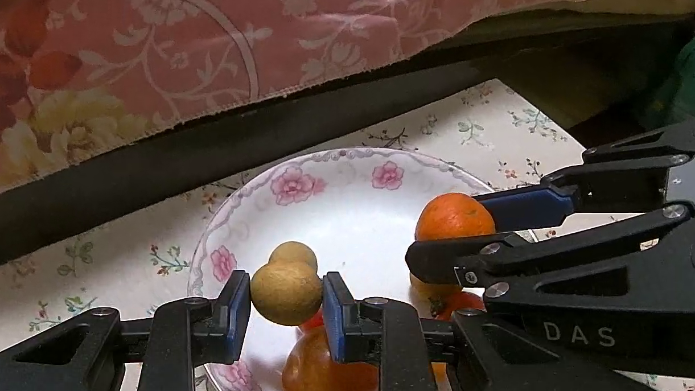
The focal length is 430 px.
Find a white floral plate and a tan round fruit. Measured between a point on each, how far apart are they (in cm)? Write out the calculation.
White floral plate: at (349, 203), depth: about 25.7 cm
Tan round fruit: at (286, 291), depth: about 14.1 cm
Offset in the image plane: about 4.4 cm
Depth offset = 25.7 - 14.1 = 11.6 cm
Distance = sqrt(offset in the image plane^2 + depth offset^2) = sqrt(4.4^2 + 11.6^2) = 12.4 cm
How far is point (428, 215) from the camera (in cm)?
17.4
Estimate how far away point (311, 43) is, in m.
0.258
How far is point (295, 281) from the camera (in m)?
0.142
